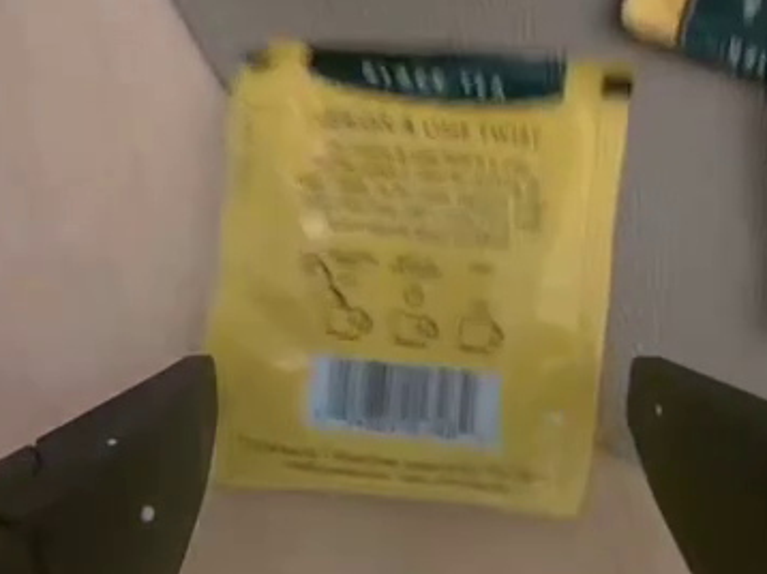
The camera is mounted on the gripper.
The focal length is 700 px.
**Compared to 0.08 meters, is the yellow sachet at (410,307) wider? (Y/N)**
N

